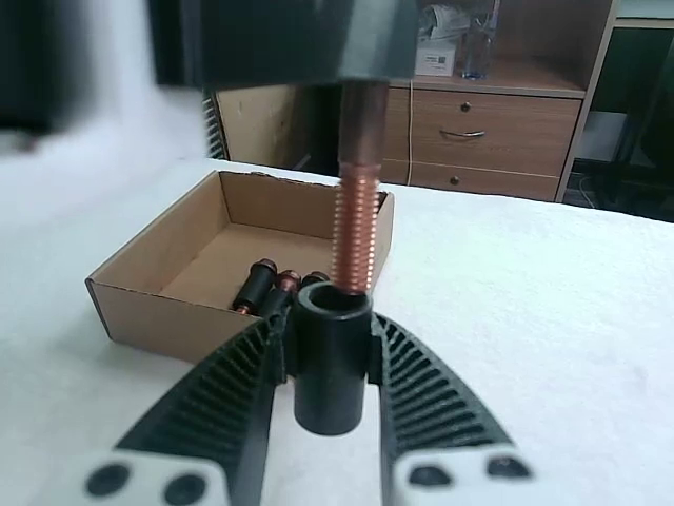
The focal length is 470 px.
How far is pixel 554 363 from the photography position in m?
0.29

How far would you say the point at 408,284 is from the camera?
1.174 ft

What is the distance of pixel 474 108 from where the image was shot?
1552 mm

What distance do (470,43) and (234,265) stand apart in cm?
147.7

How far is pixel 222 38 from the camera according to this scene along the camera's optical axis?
0.296 ft

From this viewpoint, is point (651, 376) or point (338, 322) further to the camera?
point (651, 376)

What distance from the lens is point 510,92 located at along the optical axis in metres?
1.49

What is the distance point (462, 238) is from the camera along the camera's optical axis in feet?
1.34

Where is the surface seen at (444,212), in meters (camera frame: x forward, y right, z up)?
(0.445, 0.093, 0.038)

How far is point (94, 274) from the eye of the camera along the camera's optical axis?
278mm

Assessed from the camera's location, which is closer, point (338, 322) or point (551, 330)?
point (338, 322)

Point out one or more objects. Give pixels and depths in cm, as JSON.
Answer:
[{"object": "black sleeve", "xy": [331, 364], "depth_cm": 12.7}, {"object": "cardboard box", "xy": [158, 305], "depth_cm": 26.8}]

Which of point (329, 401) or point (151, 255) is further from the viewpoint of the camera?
point (151, 255)

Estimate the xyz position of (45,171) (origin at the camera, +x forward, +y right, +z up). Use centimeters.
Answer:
(52.3, -32.9, 9.0)

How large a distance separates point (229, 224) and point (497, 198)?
0.848 feet

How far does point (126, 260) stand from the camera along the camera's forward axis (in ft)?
0.98

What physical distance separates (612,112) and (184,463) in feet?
7.15

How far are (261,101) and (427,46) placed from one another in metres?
0.61
